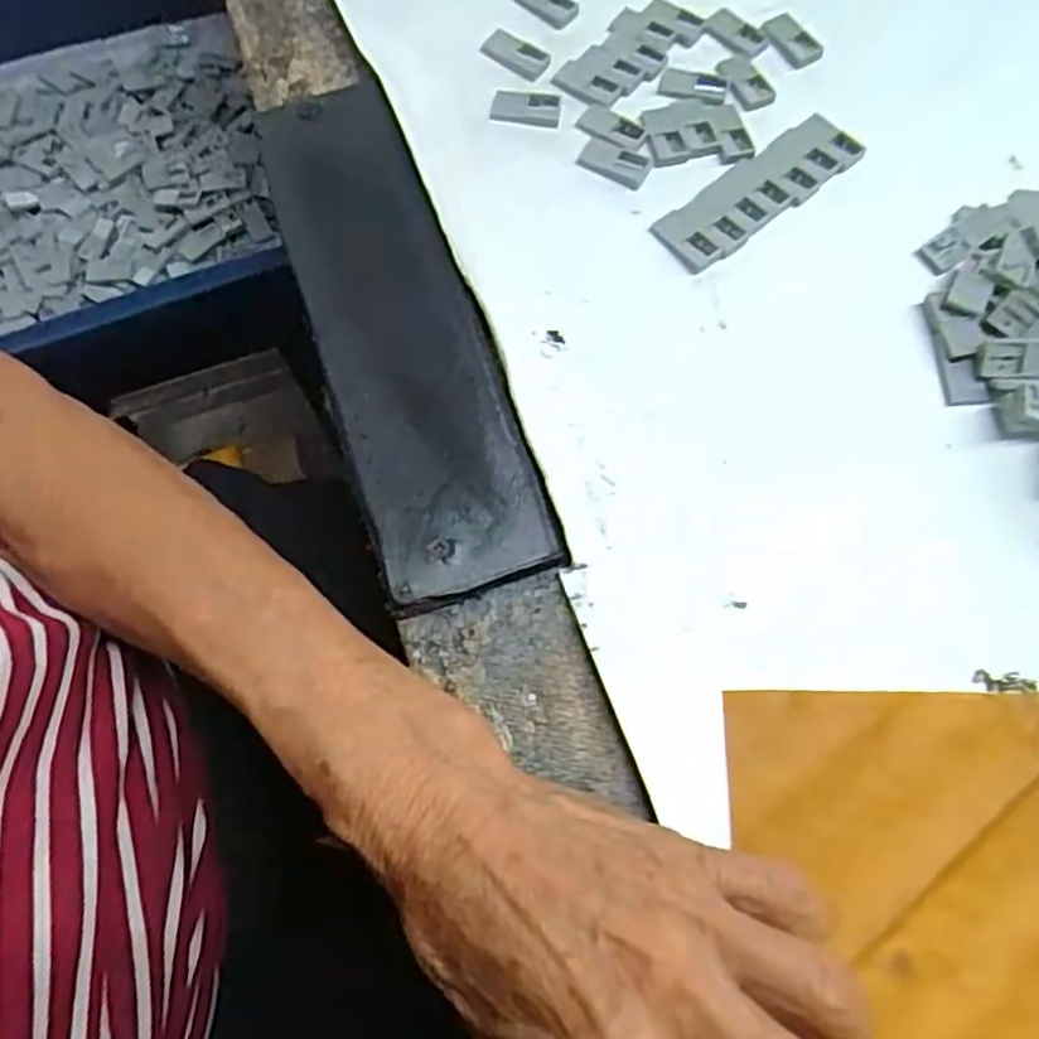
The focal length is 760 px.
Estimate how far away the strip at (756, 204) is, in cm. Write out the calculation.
Endpoints: (672, 252), (843, 131)
Physical size ≈ 8.3 cm
Apparent size = √((843 - 672)² + (252 - 131)²) = 209 px
Distance = focal length × physical size / apparent size = 760 × 8.3 / 209 = 30.2 cm
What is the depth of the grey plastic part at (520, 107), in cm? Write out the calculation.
Endpoints: (492, 103), (560, 112)
Physical size ≈ 2.9 cm
Apparent size = √((560 - 492)² + (112 - 103)²) = 69 px
Distance = focal length × physical size / apparent size = 760 × 2.9 / 69 = 31.9 cm
